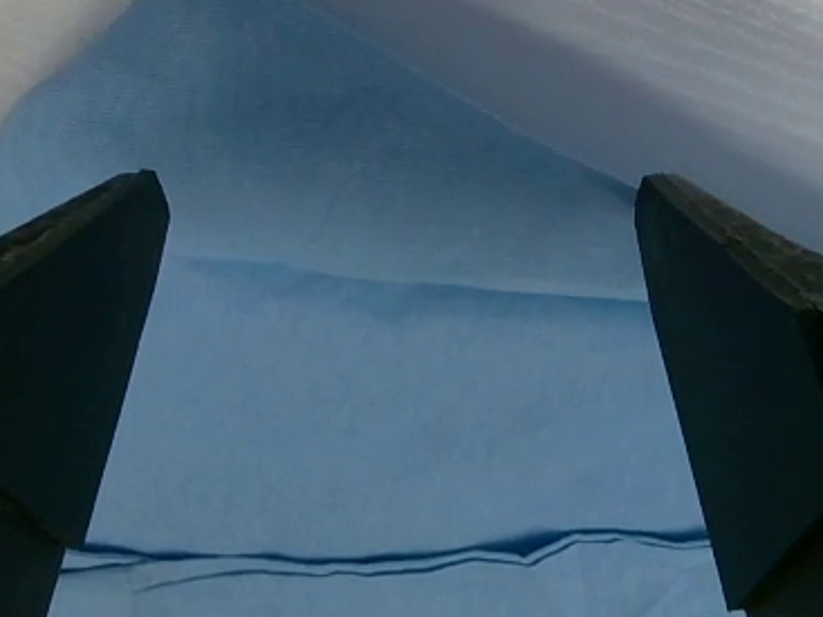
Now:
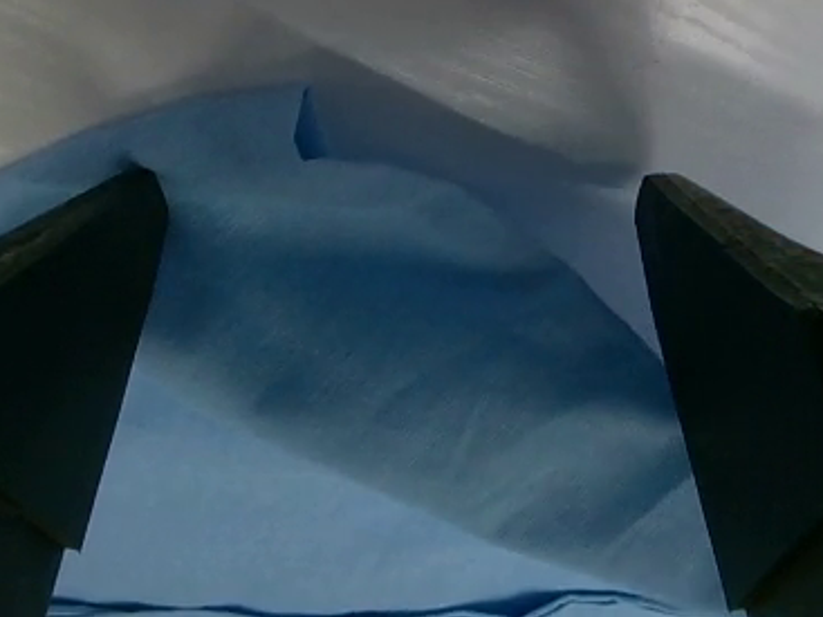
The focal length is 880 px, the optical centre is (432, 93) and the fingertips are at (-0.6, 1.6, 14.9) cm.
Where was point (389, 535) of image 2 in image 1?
[398, 460]
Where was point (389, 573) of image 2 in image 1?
[402, 506]
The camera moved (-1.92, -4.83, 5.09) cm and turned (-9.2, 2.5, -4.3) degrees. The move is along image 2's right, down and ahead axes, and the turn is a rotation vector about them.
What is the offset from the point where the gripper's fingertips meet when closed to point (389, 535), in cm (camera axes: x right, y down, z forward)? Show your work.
In image 1: (398, 460)
Lens distortion: small
Without the rotation = (398, 460) rotated by (9.2, -2.5, 4.3) degrees = (341, 300)
Shift in y = 300 - 535 = -235 px
Pixels from centre = 300 - 93 = 207 px
Depth = (focal length · move down - pixels from centre · move ahead) / shift = (880 · (-4.83) - 207 · 5.09) / (-235) = (-4250.4 - 1053.63) / (-235) = -5304.03 / (-235) = 22.6 cm
Right of the camera = (x - centre x) · depth / focal length = (389 - 432) · 22.6 / 880 = -1.1 cm
Down from the camera = (y - centre y) · depth / focal length = (535 - 93) · 22.6 / 880 = 11.4 cm
From the fingertips = (right, down, depth) - fingertips = (-1.1, 11.4, 22.6) - (-0.6, 1.6, 14.9) = (-0.5, 9.8, 7.7) cm
Would closing now pinch that exact spot? no
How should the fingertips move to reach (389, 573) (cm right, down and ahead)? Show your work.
In image 1: (402, 506)
Lens distortion: small
Without the rotation = (402, 506) rotated by (9.2, -2.5, 4.3) degrees = (342, 341)
Shift in y = 341 - 573 = -232 px
Pixels from centre = 341 - 93 = 248 px
Depth = (focal length · move down - pixels from centre · move ahead) / shift = (880 · (-4.83) - 248 · 5.09) / (-232) = (-4250.4 - 1262.32) / (-232) = -5512.72 / (-232) = 23.8 cm
Right of the camera = (x - centre x) · depth / focal length = (389 - 432) · 23.8 / 880 = -1.2 cm
Down from the camera = (y - centre y) · depth / focal length = (573 - 93) · 23.8 / 880 = 13.0 cm
From the fingertips = (right, down, depth) - fingertips = (-1.2, 13.0, 23.8) - (-0.6, 1.6, 14.9) = (-0.6, 11.4, 8.9) cm
Would closing now pinch that exact spot? no
